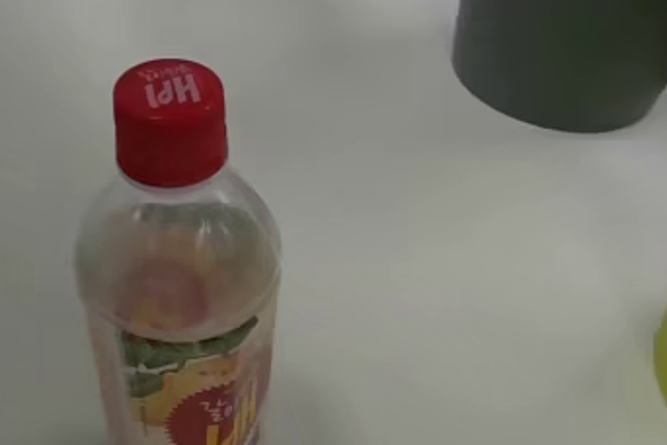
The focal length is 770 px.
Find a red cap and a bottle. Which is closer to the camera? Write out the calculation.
Red cap: at (162, 123), depth ≈ 19.7 cm
Bottle: at (178, 280), depth ≈ 22.4 cm
Depths: 19.7 < 22.4
Closer: red cap
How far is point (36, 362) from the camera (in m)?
0.394
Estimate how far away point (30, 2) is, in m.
0.644
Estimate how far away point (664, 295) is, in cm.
44.5
